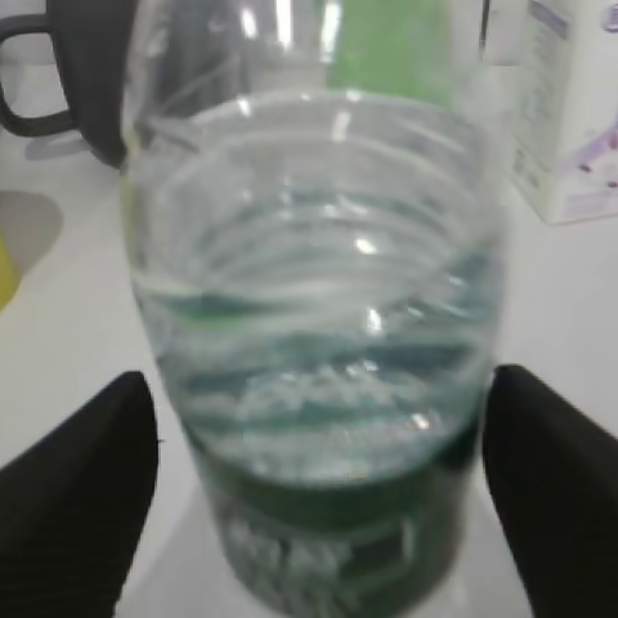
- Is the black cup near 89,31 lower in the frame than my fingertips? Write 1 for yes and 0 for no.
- 0.
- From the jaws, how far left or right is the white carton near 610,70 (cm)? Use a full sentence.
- The side-to-side move that centers the gripper on the white carton near 610,70 is 10.1 cm right.
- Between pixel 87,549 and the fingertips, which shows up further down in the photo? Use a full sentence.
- Pixel 87,549 is further down in the photo.
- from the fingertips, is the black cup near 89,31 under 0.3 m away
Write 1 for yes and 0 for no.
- 1
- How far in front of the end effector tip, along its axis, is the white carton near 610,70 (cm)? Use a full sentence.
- The forward offset of the white carton near 610,70 from the gripper's fingertips along the approach axis is 12.7 cm.
